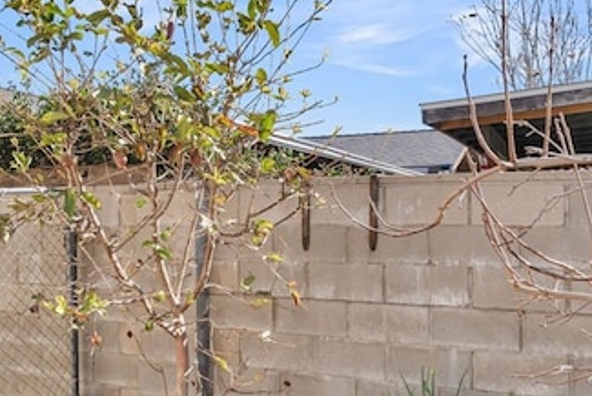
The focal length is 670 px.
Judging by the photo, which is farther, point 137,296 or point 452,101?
point 452,101

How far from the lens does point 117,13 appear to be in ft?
8.69

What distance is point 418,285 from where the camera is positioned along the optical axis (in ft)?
10.9

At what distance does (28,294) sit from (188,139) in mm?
2264

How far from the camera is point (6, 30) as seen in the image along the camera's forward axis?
109 inches

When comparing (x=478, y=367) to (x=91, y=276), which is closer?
(x=478, y=367)

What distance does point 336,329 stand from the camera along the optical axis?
11.3 ft

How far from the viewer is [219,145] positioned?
9.55 ft

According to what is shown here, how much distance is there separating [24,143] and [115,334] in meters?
2.24

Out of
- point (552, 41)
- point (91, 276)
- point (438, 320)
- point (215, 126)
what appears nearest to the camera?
point (552, 41)

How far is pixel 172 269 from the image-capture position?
149 inches

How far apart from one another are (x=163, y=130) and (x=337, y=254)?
120 cm

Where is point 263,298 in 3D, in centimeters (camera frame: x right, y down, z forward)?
(-17, 49, 330)

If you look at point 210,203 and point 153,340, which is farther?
point 153,340

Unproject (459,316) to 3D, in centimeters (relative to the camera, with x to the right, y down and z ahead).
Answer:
(74, 55, 324)

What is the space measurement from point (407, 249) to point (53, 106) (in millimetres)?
1786

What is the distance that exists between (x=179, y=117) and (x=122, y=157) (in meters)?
0.34

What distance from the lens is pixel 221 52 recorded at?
287 centimetres

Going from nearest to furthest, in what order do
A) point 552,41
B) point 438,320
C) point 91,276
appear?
point 552,41
point 438,320
point 91,276

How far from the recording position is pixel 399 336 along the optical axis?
334 centimetres

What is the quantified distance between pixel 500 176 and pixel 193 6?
61.3 inches

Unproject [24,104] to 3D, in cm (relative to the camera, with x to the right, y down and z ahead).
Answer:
(-142, -49, 335)

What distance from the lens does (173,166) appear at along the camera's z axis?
10.0 feet
